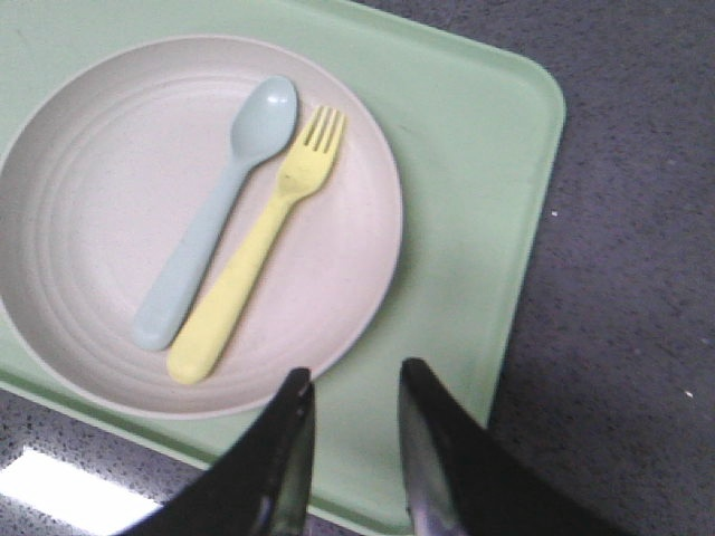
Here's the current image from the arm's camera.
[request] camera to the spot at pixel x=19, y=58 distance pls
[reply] 321 millimetres
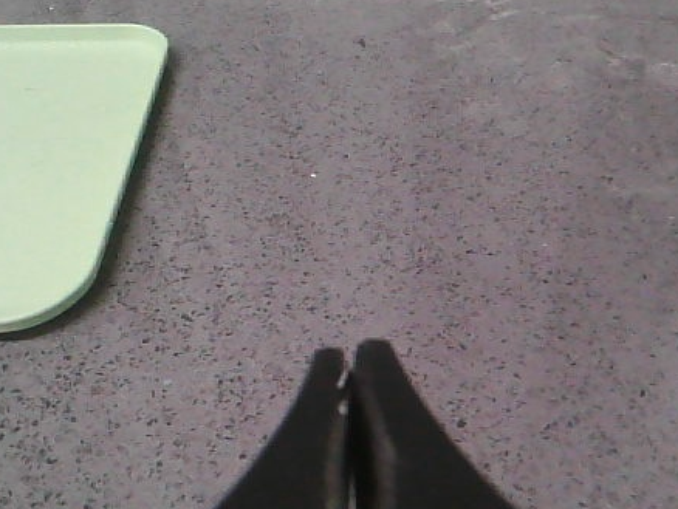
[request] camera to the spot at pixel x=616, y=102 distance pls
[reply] 453 millimetres
